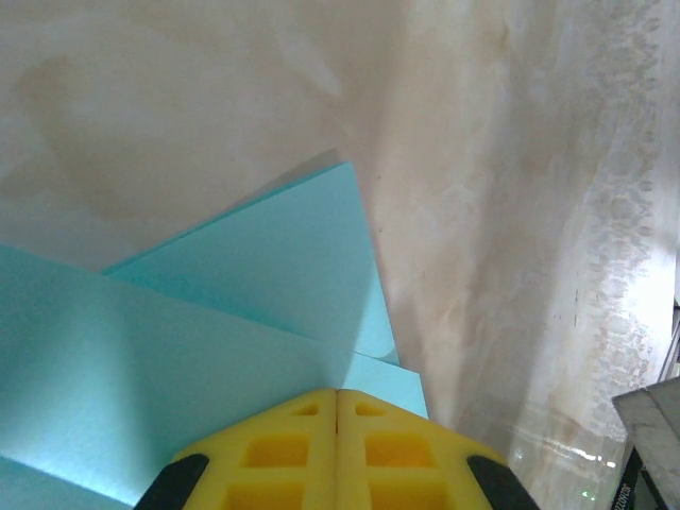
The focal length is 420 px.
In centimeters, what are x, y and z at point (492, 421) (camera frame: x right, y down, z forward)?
(6.2, 6.3, 16.2)

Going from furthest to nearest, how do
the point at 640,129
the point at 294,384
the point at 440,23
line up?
the point at 640,129 > the point at 440,23 > the point at 294,384

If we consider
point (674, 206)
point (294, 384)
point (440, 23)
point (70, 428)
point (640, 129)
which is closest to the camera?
point (70, 428)

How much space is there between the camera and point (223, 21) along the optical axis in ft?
0.231

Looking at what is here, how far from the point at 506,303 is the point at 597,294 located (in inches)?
5.10

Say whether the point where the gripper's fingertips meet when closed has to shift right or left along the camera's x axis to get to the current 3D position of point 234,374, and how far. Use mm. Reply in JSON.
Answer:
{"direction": "left", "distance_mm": 19}

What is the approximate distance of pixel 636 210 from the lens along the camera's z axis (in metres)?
0.300

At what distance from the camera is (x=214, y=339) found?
0.072 m

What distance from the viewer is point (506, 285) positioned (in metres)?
0.158

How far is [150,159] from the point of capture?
6.5 cm

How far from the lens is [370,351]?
0.104m

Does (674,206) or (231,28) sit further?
(674,206)

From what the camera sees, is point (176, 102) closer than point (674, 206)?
Yes

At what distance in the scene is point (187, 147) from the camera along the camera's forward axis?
0.224 feet

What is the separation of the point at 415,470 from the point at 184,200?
0.182 ft

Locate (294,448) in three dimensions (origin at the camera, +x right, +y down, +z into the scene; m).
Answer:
(-0.007, 0.033, 0.073)

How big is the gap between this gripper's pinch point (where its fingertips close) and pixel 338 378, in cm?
0.7

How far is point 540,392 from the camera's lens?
0.196 metres

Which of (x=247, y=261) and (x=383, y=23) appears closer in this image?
(x=247, y=261)

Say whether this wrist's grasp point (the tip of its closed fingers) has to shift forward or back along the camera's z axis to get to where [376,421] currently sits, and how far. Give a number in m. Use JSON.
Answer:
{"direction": "back", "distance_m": 0.018}

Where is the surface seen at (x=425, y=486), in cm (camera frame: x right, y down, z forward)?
(1.3, 3.2, 5.9)

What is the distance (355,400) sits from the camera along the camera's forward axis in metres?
0.084

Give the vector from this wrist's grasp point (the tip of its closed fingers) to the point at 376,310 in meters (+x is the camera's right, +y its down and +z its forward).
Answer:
(0.010, -0.021, 0.011)

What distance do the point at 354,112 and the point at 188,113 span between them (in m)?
0.040

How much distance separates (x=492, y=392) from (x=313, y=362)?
100mm

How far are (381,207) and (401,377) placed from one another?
0.154 ft
